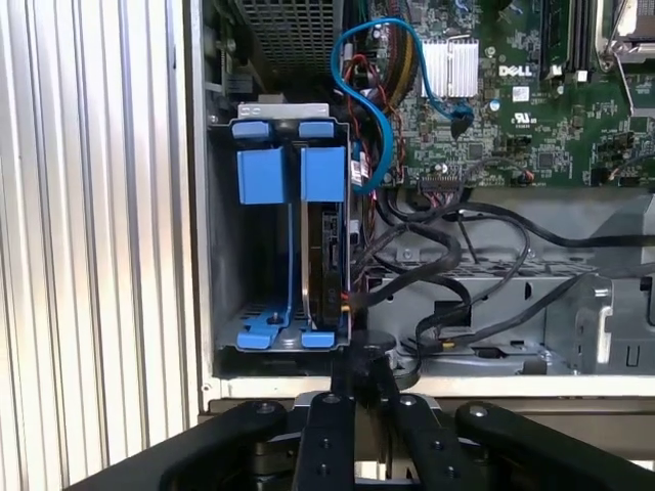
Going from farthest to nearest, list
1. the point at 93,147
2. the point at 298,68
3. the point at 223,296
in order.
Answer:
the point at 93,147, the point at 298,68, the point at 223,296

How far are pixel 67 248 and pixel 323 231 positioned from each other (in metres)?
0.276

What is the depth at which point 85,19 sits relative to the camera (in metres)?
0.341

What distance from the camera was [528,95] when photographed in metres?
0.325

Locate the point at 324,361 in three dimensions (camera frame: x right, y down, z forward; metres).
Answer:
(-0.001, 0.056, 0.204)

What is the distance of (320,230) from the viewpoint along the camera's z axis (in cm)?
20.6

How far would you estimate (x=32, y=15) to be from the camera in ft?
1.119

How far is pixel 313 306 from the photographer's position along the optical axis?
209 mm

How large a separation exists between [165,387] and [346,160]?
11.12 inches

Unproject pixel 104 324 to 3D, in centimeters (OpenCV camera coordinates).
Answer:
(-20.0, 6.7, 36.3)

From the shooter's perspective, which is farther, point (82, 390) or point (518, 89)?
point (82, 390)

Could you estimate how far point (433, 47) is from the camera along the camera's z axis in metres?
0.316

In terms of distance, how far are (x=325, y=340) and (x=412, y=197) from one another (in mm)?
177

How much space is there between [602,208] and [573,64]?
0.123m

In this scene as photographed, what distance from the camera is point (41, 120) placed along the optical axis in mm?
348

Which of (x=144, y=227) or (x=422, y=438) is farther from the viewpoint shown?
(x=144, y=227)

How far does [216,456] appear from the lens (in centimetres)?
8.8

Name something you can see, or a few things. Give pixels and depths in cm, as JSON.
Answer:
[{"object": "disk", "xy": [330, 257], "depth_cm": 20.7}]
